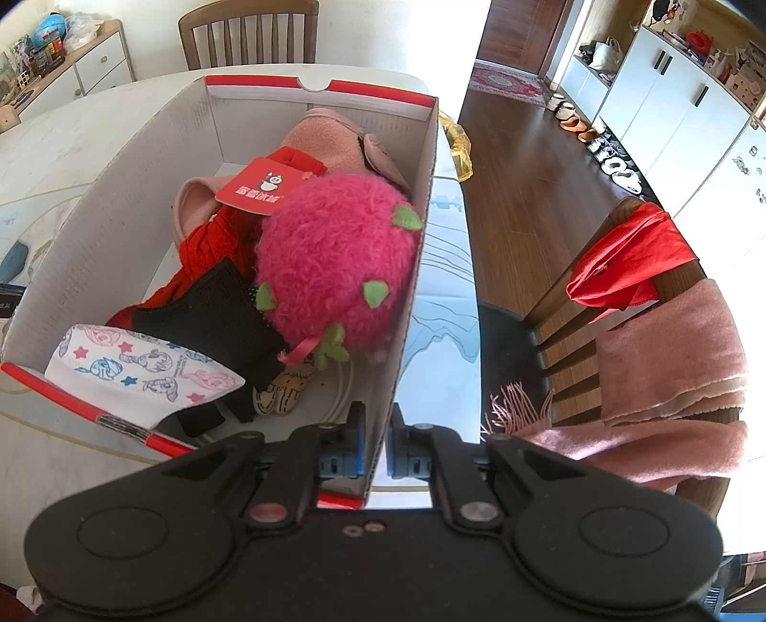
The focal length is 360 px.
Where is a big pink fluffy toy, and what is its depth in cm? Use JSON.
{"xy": [336, 249], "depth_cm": 14.6}
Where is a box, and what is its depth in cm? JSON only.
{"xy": [113, 253], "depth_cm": 20.0}
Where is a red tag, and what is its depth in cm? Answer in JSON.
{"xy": [256, 191], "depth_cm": 18.3}
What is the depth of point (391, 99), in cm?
23.8
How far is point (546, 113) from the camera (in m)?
1.92
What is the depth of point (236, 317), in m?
0.19
